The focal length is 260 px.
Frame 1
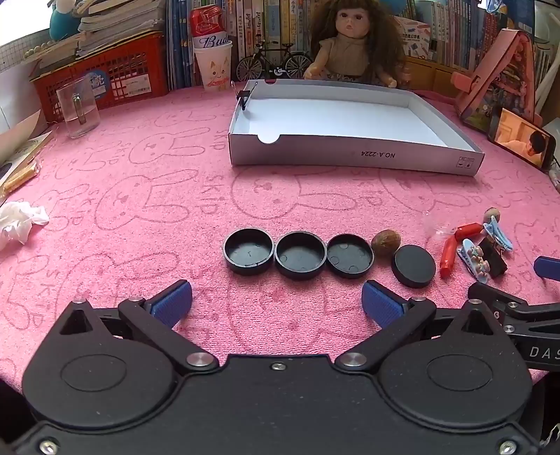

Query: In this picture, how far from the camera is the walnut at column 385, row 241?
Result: around 16.8 cm
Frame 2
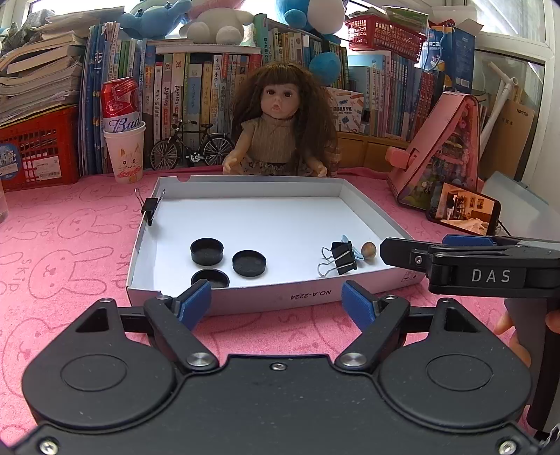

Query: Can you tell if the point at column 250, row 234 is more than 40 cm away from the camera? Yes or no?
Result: no
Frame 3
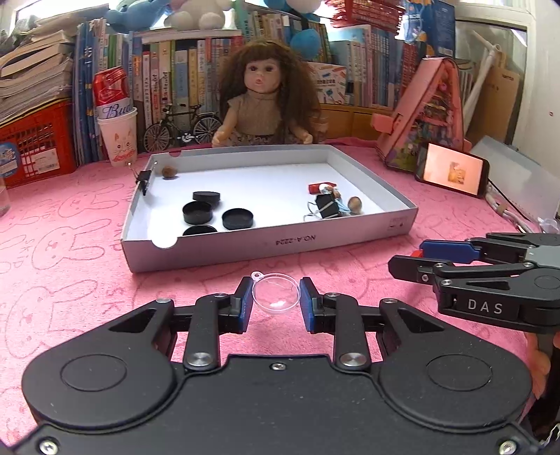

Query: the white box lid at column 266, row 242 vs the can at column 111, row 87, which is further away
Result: the can
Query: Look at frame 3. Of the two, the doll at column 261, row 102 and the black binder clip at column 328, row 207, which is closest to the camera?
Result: the black binder clip
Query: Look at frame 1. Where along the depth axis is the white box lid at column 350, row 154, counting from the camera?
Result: around 24.9 cm
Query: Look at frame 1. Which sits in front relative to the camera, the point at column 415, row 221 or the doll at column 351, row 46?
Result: the point at column 415, row 221
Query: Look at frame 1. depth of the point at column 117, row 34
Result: around 36.2 cm
